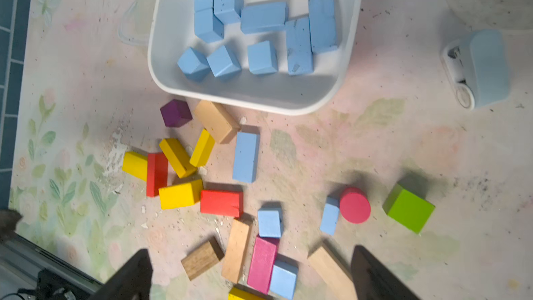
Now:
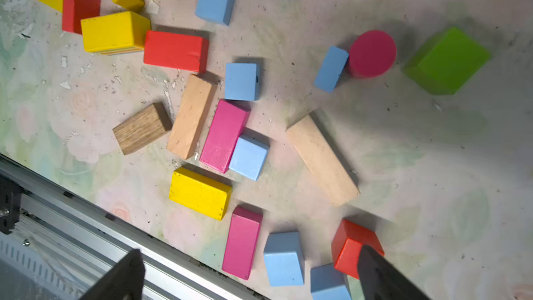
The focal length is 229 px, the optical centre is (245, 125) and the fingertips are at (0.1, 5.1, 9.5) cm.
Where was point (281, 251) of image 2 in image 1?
out of view
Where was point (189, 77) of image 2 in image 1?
[232, 219]
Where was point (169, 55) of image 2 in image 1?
[217, 207]
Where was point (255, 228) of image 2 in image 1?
out of view
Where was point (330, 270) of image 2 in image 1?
out of view
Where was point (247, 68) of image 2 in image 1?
[272, 214]
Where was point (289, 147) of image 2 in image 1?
[313, 268]
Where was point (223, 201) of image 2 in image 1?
out of view
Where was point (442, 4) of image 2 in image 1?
[398, 161]
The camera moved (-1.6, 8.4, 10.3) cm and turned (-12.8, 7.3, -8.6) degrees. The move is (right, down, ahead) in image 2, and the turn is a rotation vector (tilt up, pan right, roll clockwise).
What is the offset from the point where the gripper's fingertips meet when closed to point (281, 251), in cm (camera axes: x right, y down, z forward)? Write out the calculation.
In image 1: out of view, so can't triangulate
Depth by eye ≈ 19.7 cm
Right of the camera ≈ 3.1 cm
Down from the camera ≈ 10.1 cm
Offset = (right, down, depth) - fingertips = (3.1, 10.1, 19.7) - (0.1, 5.1, 9.5) = (3.0, 5.0, 10.2) cm
Between the fingers? no
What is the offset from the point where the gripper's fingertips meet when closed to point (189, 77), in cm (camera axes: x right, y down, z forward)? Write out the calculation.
In image 1: (232, 219)
Lens distortion: small, but non-square pixels can throw off triangulation
Depth by eye ≈ 21.3 cm
Right of the camera ≈ -5.2 cm
Down from the camera ≈ -4.2 cm
Offset = (right, down, depth) - fingertips = (-5.2, -4.2, 21.3) - (0.1, 5.1, 9.5) = (-5.3, -9.3, 11.8) cm
Between the fingers? no
